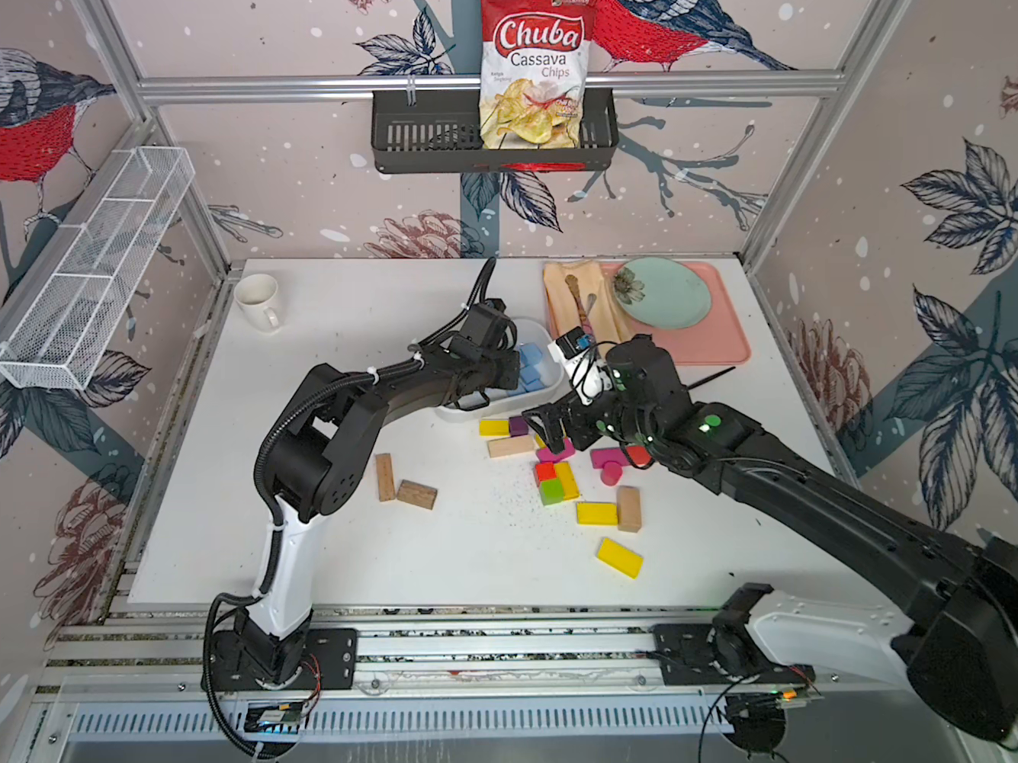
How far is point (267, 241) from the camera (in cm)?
122.2
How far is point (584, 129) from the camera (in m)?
0.96
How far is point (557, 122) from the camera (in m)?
0.87
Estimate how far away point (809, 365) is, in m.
1.07
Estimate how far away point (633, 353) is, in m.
0.62
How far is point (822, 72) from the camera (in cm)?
93.5
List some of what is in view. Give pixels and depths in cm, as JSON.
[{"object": "metal spoon", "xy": [572, 281], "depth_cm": 117.9}, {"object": "green block", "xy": [552, 489], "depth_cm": 88.6}, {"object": "Chuba cassava chips bag", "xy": [533, 78], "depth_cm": 86.5}, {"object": "white ceramic mug", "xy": [255, 293], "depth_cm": 107.5}, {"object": "green ceramic plate", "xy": [675, 298], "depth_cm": 114.5}, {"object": "wooden block", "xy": [629, 498], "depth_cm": 86.8}]
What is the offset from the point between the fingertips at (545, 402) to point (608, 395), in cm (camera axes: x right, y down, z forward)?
6.2, -2.7, -10.5
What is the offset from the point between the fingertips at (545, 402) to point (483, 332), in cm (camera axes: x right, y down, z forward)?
-8.9, -10.1, -1.1
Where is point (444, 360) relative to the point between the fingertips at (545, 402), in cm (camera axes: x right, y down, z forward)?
-14.4, -6.7, -5.8
